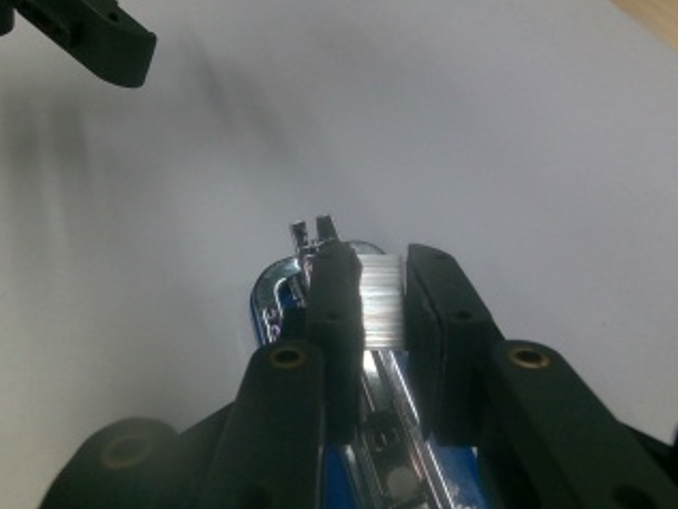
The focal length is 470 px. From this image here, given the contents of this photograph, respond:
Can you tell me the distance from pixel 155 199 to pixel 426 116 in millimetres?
143

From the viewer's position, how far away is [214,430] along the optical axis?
64mm

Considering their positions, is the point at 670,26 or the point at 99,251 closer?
the point at 99,251

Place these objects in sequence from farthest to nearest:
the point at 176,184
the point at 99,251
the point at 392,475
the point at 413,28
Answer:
1. the point at 413,28
2. the point at 176,184
3. the point at 99,251
4. the point at 392,475

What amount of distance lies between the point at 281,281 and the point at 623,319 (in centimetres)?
12.9

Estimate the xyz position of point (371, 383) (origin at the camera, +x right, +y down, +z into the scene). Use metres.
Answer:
(0.008, 0.034, 0.121)

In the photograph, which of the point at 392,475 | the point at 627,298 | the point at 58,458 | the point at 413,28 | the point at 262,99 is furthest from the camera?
the point at 413,28

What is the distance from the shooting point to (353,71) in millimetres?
269

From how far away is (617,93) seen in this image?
9.67 inches

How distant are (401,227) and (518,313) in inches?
2.35

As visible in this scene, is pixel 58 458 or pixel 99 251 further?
pixel 99 251

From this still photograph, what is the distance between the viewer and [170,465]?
55 mm

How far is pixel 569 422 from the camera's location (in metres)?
0.055

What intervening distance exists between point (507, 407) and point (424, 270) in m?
0.035

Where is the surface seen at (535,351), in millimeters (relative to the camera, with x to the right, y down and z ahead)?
(29, 14, 68)

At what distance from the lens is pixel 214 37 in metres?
0.296

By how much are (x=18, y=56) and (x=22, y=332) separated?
0.684ft

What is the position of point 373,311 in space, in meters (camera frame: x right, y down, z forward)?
(0.007, 0.011, 0.093)

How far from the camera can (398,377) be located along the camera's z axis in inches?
4.74

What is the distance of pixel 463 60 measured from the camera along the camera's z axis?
10.61 inches

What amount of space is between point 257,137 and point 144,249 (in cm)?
8.2

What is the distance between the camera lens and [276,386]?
64mm
